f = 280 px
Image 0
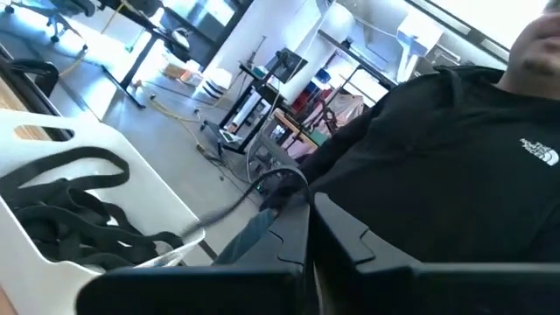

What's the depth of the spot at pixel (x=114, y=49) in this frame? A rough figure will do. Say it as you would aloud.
Three hundred forty-eight centimetres
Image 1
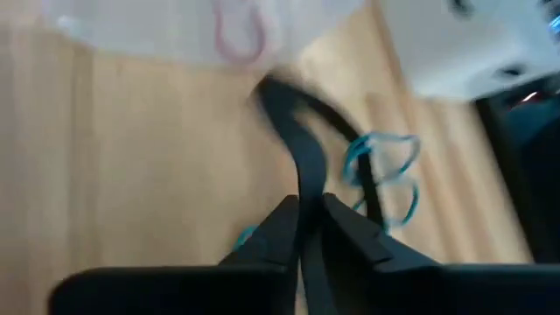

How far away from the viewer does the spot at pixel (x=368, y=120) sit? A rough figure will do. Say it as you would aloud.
Twenty-one centimetres
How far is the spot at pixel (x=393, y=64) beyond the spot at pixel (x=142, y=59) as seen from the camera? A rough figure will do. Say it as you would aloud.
Twelve centimetres
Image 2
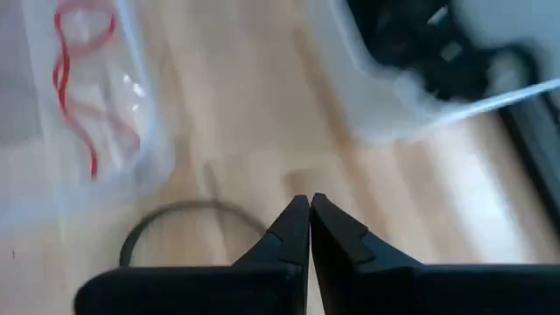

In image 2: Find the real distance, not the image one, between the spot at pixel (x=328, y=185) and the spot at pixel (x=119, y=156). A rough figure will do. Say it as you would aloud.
Fourteen centimetres
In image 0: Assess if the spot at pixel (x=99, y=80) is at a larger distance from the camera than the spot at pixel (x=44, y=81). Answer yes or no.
Yes
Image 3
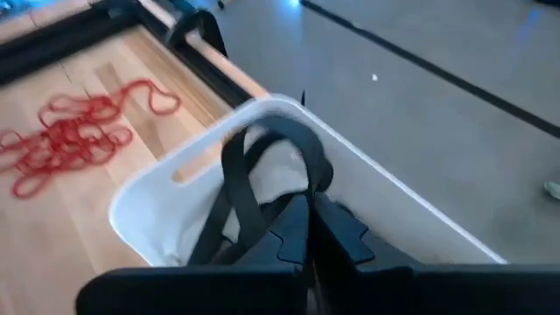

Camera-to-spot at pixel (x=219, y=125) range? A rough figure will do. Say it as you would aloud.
Twenty centimetres
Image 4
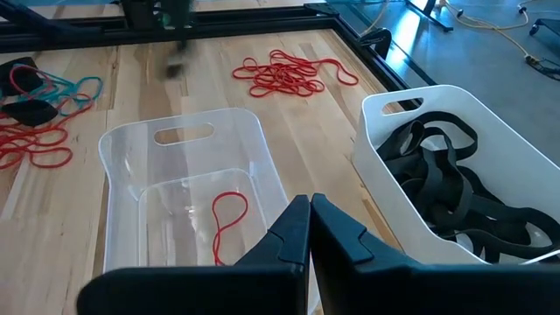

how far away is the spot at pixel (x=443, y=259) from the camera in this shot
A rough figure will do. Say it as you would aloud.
Twenty-two centimetres
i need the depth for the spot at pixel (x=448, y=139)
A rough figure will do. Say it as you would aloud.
Thirty-two centimetres
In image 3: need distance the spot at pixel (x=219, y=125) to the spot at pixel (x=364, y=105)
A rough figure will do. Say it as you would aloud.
One hundred forty centimetres
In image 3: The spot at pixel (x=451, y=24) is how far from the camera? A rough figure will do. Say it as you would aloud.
One hundred eighty-four centimetres
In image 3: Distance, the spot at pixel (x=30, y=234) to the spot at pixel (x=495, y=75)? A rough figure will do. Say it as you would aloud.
One hundred ninety-six centimetres
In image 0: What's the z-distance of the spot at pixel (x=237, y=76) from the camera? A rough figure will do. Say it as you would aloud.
Five hundred forty-five centimetres
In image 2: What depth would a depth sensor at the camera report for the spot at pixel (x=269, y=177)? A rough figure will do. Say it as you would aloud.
Nineteen centimetres
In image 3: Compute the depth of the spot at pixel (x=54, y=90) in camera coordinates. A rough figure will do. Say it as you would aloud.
Thirty-five centimetres
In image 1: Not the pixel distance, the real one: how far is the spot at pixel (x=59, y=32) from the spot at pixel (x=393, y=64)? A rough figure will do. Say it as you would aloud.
Twenty-three centimetres
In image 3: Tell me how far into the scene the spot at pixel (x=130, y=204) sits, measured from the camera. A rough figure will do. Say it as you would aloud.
Seventeen centimetres
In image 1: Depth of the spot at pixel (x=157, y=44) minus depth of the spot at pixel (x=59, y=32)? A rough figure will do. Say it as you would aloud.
Two centimetres
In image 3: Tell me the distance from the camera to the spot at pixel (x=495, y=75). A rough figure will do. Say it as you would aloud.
One hundred fifty-four centimetres
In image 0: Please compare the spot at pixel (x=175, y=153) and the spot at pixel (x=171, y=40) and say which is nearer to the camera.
The spot at pixel (x=175, y=153)
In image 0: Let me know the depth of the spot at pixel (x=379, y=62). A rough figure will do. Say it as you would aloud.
Four hundred sixty-eight centimetres
